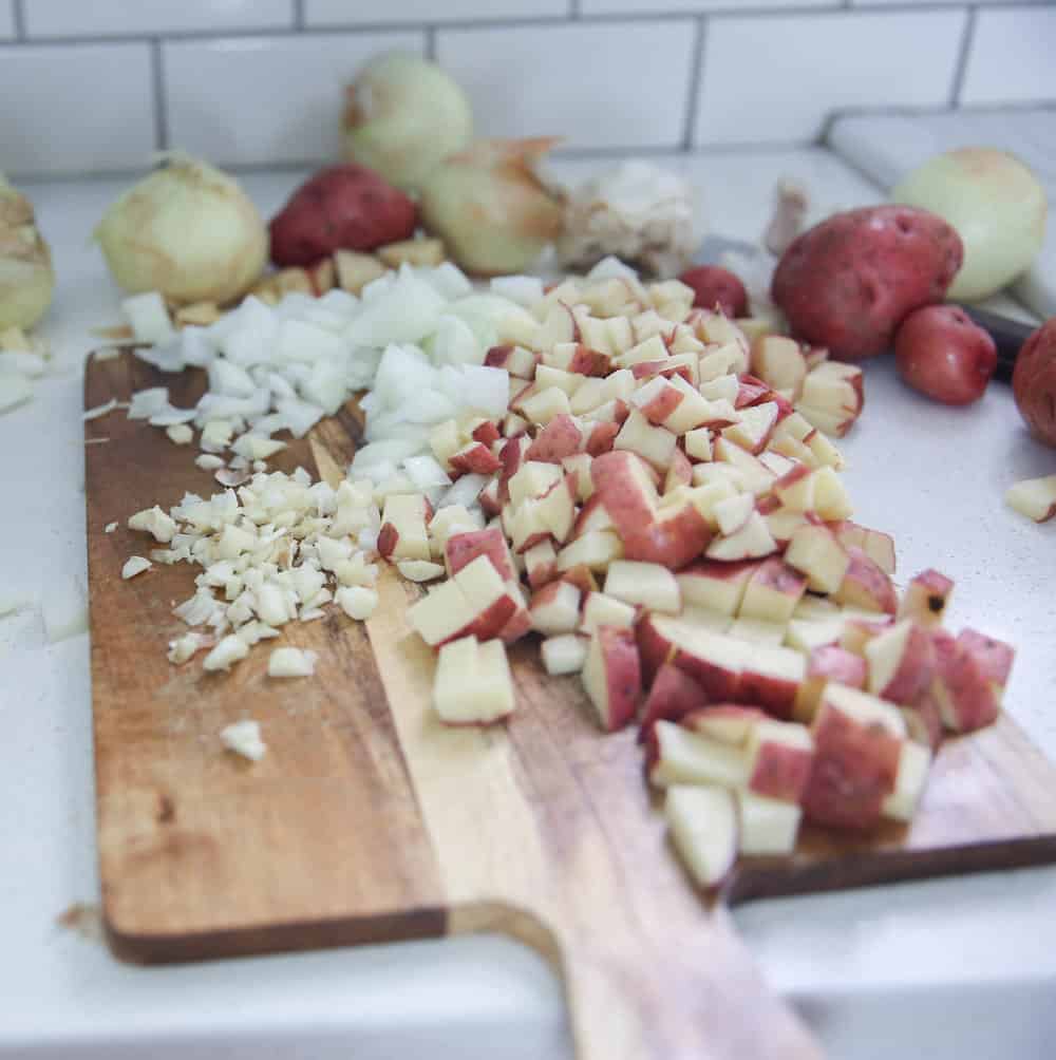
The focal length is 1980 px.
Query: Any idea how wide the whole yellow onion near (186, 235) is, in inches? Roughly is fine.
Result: About 3 in, judging by the image.
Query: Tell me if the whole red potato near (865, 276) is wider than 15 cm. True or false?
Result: false
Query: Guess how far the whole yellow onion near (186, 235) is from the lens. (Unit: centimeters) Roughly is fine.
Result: It's roughly 92 cm from the lens.
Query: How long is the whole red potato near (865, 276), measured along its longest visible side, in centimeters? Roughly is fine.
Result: Best guess, 9 cm.
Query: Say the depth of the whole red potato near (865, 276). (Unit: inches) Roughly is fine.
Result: Close to 35 in.
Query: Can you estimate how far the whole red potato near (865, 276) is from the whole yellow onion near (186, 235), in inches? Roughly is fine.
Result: Somewhere around 12 in.
